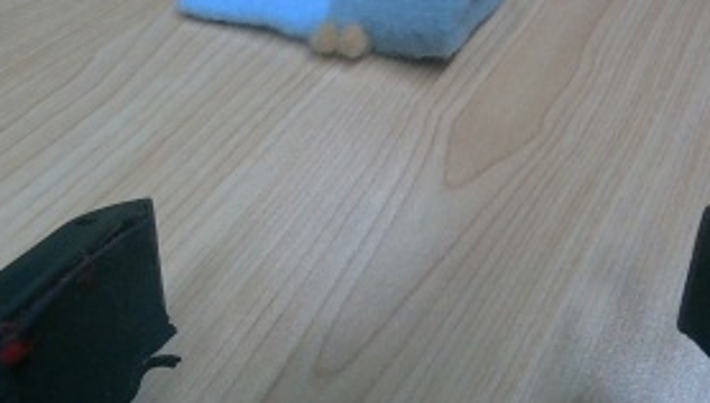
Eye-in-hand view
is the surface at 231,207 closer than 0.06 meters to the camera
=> nope
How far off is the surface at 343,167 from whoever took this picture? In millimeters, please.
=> 152
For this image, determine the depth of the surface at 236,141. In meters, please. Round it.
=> 0.16
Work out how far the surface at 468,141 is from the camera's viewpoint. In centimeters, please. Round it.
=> 15
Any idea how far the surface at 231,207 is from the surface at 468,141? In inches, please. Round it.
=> 3
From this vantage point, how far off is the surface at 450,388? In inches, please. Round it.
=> 4
